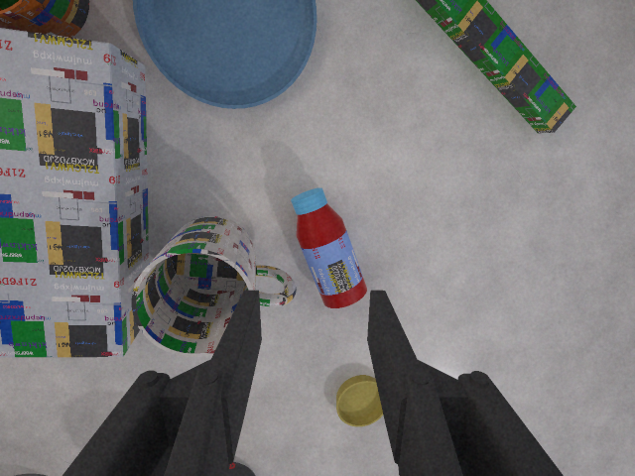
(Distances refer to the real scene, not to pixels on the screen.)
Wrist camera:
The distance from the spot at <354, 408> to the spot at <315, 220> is 23.7 cm.
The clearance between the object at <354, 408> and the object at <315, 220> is 10.7 cm.
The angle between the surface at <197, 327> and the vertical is 0 deg.
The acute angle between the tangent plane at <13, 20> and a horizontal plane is 89 deg.
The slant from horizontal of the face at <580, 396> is 0 deg.
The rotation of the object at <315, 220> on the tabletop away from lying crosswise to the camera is 70 deg.
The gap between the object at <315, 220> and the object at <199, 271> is 2.1 cm.
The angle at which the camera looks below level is 72 deg.
